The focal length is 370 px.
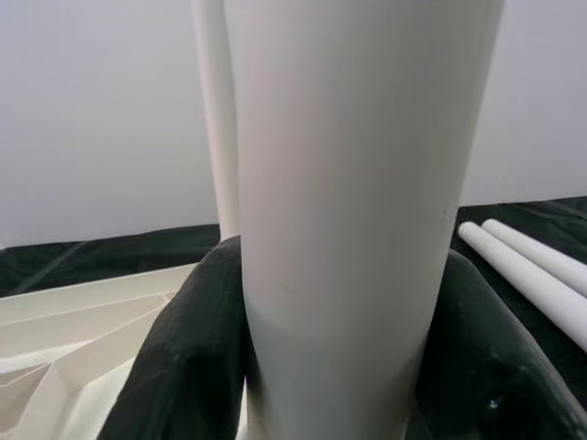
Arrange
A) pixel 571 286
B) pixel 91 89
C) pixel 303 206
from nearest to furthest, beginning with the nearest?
pixel 303 206, pixel 571 286, pixel 91 89

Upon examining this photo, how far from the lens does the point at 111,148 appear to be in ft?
1.899

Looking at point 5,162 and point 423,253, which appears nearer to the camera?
point 423,253

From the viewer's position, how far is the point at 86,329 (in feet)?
1.230

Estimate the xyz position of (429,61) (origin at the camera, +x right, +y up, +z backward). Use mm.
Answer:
(20, 22, -54)

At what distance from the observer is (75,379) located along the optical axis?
0.997 feet

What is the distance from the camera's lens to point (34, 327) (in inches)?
14.65

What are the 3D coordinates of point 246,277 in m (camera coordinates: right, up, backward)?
(-0.008, -0.011, -0.063)

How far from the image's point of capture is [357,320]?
0.183 feet

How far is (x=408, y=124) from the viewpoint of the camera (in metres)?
0.056

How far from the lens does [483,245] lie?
0.443 meters

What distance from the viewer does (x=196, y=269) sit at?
0.225 feet

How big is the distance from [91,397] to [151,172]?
37.5 centimetres

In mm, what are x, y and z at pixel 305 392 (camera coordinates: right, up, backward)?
(2, -30, -61)

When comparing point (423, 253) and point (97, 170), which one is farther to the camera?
point (97, 170)

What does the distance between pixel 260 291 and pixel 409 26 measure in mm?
45

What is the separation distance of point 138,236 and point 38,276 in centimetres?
15.1

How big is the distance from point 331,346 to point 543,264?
1.355 feet

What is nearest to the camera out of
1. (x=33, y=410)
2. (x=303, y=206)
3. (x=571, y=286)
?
(x=303, y=206)

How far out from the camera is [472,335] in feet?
0.184

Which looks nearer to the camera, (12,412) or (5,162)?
(12,412)

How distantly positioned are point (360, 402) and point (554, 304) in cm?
33.7

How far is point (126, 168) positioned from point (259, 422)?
1.941ft
